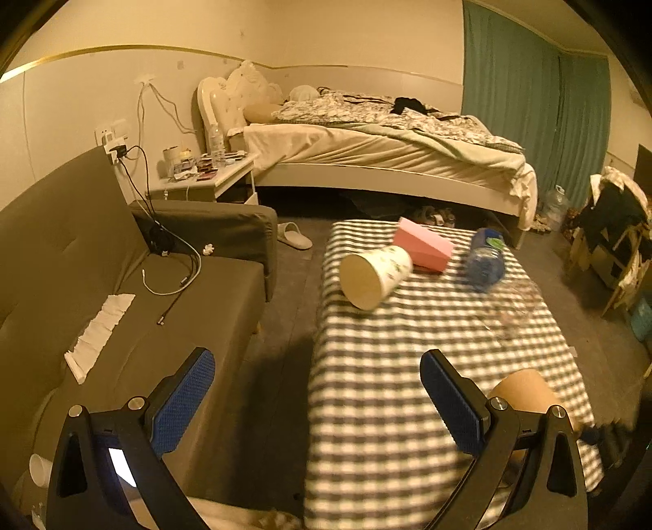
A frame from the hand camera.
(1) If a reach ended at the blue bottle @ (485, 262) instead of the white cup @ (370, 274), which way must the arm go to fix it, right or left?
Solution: left
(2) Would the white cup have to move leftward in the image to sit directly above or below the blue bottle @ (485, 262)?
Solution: no
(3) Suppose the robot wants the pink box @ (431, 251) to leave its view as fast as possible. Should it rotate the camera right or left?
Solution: left
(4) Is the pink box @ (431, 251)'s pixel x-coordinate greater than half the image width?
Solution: yes
